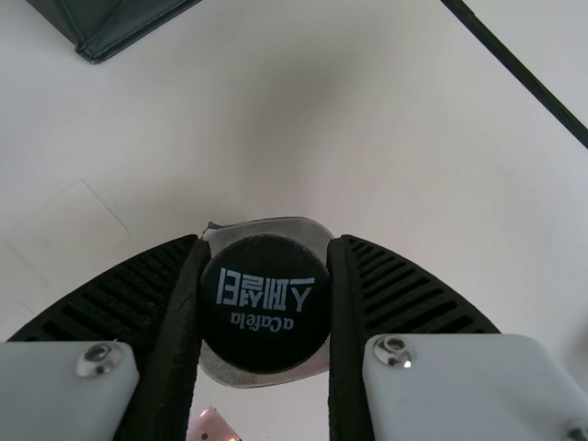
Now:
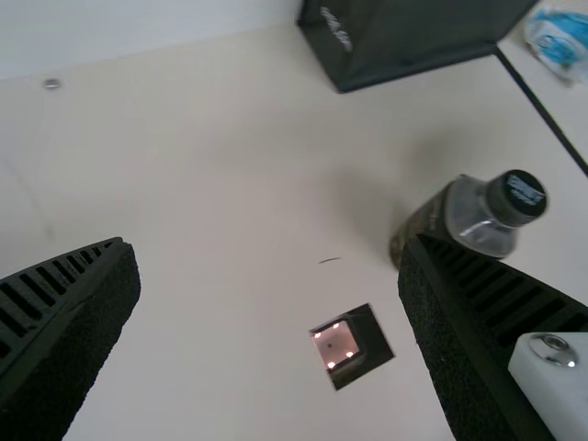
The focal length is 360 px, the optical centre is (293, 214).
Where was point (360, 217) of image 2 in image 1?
hidden
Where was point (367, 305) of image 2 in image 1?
[215, 410]
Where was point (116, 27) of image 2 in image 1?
out of view
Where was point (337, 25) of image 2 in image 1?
out of view
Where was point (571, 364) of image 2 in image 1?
on the gripper
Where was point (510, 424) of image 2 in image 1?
on the gripper
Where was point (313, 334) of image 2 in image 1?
out of view
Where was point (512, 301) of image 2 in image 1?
on the gripper
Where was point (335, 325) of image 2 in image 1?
out of view
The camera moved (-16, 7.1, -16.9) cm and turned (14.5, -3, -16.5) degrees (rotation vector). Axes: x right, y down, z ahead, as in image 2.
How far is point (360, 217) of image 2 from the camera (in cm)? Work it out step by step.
Same point in image 1: hidden, so can't triangulate
Depth by eye ≈ 40.6 cm
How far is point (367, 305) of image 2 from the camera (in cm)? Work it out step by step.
Same point in image 1: (215, 410)
Lens distortion: small
With the camera's turn undone = (215, 410) rotated by (-14.5, 3, 16.5) degrees = (146, 508)
Shift in x = 146 − 367 = -221 px
Pixels from centre = 146 − 293 = -147 px
Depth = (focal length × move right − pixels from centre × move ahead) ÷ shift = (360 × (-16) − (-147) × (-16.9)) ÷ (-221) = (-5760 − 2484.3) ÷ (-221) = -8244.3 ÷ (-221) = 37.3 cm
